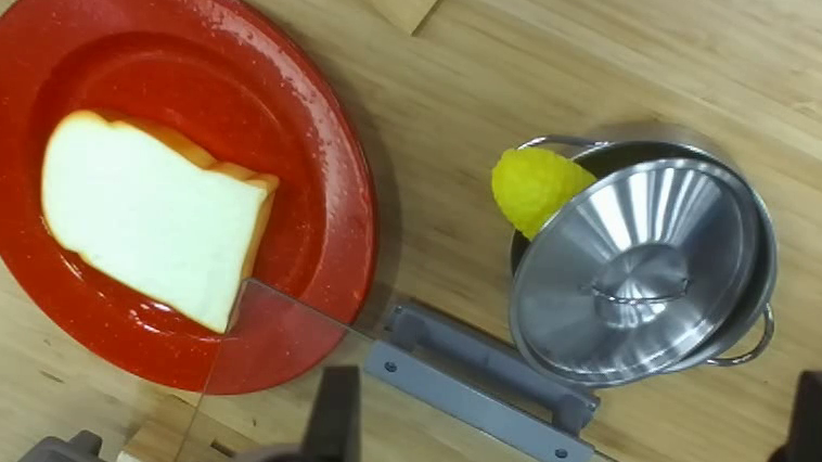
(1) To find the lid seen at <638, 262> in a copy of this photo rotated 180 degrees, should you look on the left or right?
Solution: left
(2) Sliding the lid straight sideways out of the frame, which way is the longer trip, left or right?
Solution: left
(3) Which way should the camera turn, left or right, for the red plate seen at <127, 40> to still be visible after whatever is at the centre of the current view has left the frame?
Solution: left
